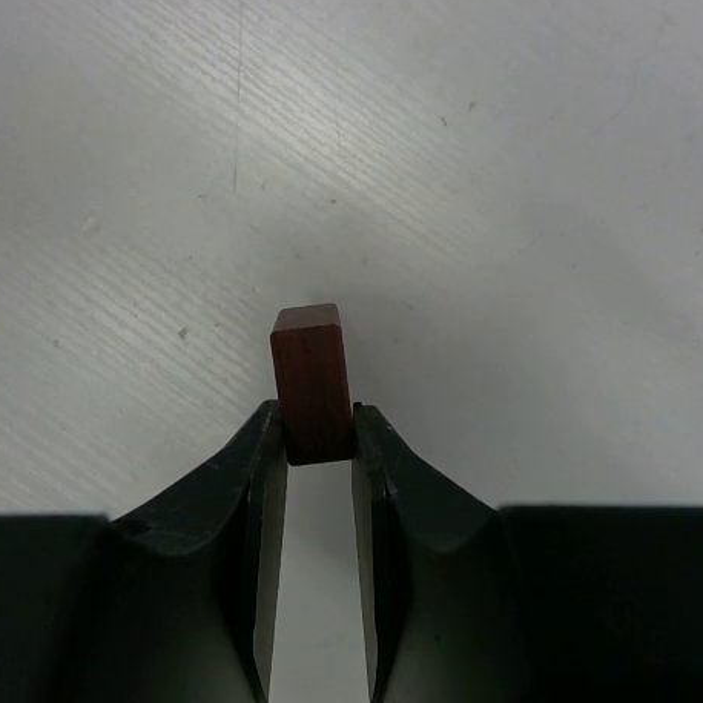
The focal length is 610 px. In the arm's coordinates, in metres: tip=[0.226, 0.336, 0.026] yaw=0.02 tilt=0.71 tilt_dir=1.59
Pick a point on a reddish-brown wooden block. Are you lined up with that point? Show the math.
Reddish-brown wooden block: pixel (307, 366)
Where the gripper would land if lowered vertically: (318, 416)
Error right in the picture ≈ -0.002 m
Error up in the picture ≈ 0.016 m
Picture right, in the arm's axes = (cos(yaw), sin(yaw)) = (cos(0.02), sin(0.02)) = (1.000, 0.020)
Picture up, in the arm's axes = (-sin(yaw), cos(yaw)) = (-0.020, 1.000)
Move = error right × picture right + error up × picture up = -0.002 × (1.000, 0.020) + 0.016 × (-0.020, 1.000) = (-0.002, 0.016) m
New position = tip + move = (0.226, 0.336) + (-0.002, 0.016) = (0.224, 0.352) m
Length of the move = √((-0.002)² + 0.016²) = 0.016 m
Lined up (within 0.02 m)? 0.016 < 0.02, so yes
